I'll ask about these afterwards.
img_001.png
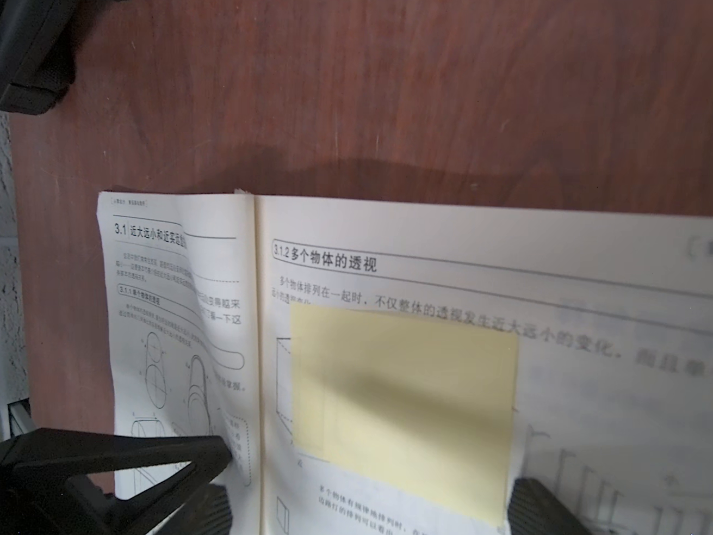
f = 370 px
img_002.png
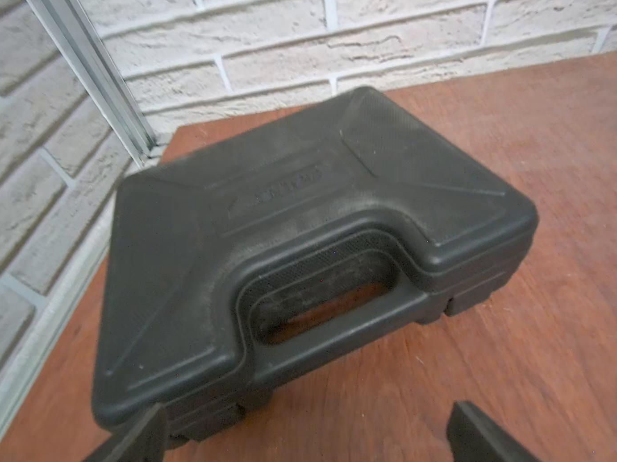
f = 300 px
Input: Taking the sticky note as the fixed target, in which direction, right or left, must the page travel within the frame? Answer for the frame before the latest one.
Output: right
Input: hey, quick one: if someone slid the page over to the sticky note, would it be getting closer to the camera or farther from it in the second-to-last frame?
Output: closer
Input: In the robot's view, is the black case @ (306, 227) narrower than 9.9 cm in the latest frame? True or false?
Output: false
